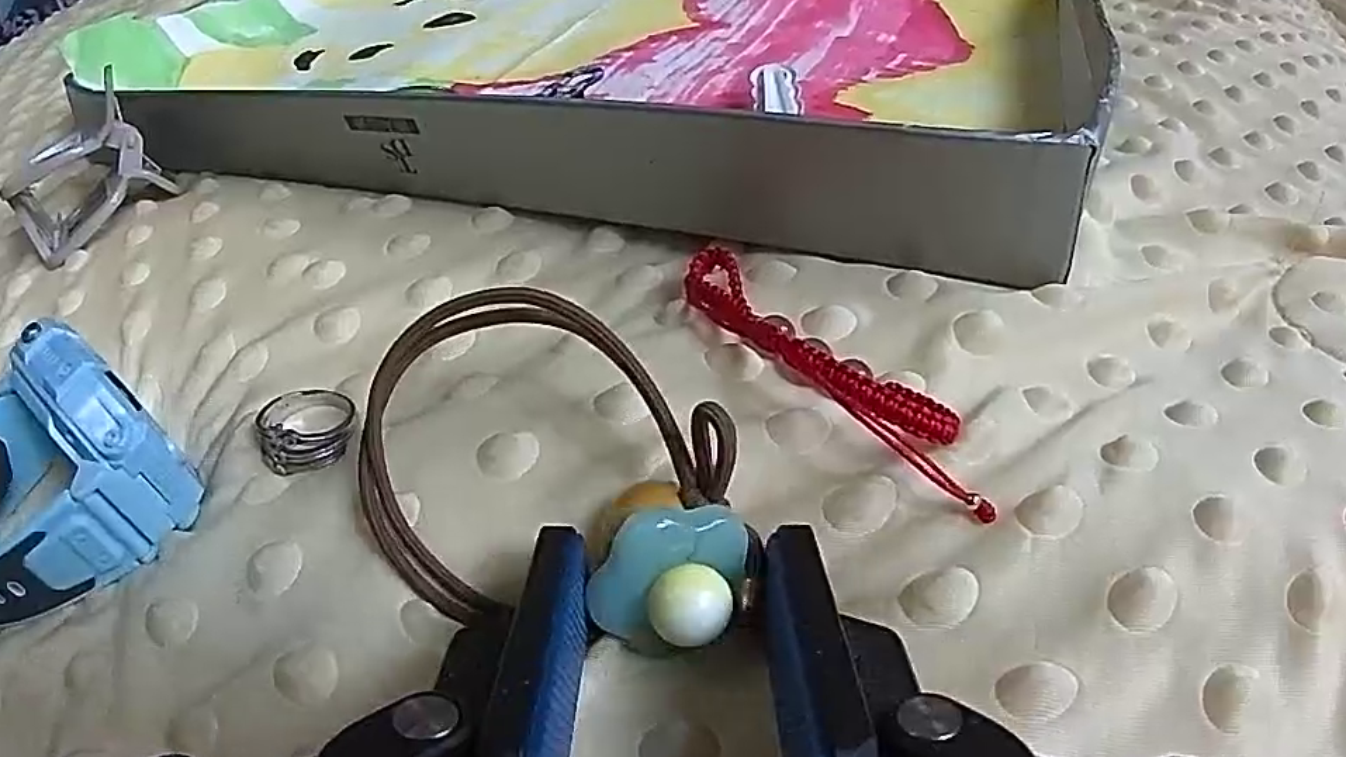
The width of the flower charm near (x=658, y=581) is 1.9 cm.
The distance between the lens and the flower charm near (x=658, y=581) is 10.9 cm.
